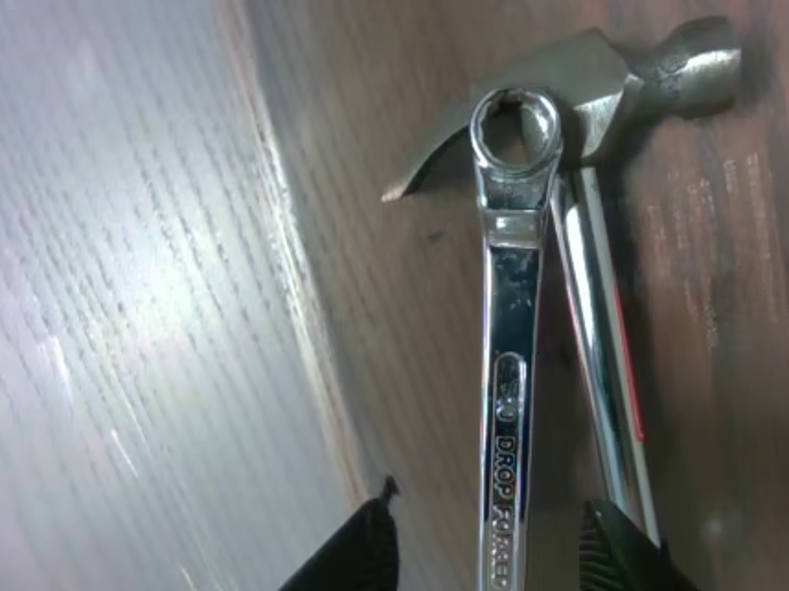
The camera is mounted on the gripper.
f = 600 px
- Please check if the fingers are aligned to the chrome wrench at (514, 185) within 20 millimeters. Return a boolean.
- False
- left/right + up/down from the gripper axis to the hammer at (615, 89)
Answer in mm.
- 22 millimeters right, 66 millimeters up
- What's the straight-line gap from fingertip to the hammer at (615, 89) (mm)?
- Roughly 80 millimeters
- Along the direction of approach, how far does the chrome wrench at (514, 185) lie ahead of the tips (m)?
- Roughly 0.035 meters
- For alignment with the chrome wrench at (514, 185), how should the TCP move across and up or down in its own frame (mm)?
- 5 millimeters right, 50 millimeters up
